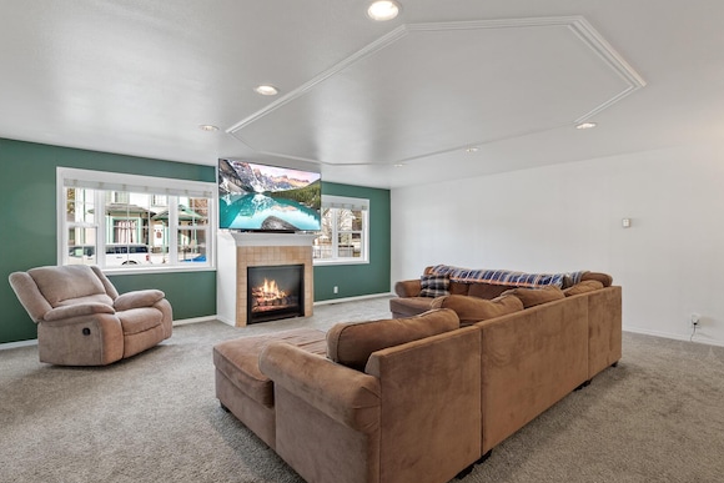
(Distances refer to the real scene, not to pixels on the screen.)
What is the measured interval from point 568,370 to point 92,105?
169 inches

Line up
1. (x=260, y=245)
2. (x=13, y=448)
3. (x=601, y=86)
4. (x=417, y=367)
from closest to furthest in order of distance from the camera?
(x=417, y=367) → (x=13, y=448) → (x=601, y=86) → (x=260, y=245)

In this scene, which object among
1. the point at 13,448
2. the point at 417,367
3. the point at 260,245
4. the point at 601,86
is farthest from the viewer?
the point at 260,245

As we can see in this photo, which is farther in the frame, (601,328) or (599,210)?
(599,210)

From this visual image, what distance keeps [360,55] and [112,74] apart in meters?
1.69

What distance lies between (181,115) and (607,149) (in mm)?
4866

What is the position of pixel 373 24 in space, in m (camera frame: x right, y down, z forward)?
(0.06, -1.12, 1.93)

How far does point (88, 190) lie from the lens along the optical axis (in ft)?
15.2

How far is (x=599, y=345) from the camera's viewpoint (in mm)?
3185

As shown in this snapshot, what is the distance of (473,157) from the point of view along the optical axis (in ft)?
16.8

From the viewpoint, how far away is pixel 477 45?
2182 mm

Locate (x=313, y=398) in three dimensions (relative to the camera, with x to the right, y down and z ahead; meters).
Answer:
(-0.21, 0.67, 1.56)

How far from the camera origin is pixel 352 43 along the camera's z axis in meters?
2.11

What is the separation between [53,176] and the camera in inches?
169

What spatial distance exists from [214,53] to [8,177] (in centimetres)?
358

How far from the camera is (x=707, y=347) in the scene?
4.23 meters

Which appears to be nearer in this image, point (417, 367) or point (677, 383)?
point (417, 367)

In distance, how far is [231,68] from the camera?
241cm

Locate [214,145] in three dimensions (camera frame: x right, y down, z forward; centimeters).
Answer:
(-176, -114, 437)

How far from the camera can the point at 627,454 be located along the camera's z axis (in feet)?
6.97

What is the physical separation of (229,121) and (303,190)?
2.26 m

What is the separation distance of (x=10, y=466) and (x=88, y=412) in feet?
1.99

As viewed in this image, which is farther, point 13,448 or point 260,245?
point 260,245
